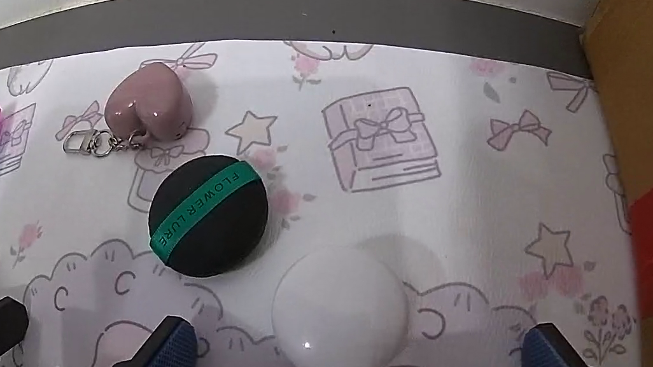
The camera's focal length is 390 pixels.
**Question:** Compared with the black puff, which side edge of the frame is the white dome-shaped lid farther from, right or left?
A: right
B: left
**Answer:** B

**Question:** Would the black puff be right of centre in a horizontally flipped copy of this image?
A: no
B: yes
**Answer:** B

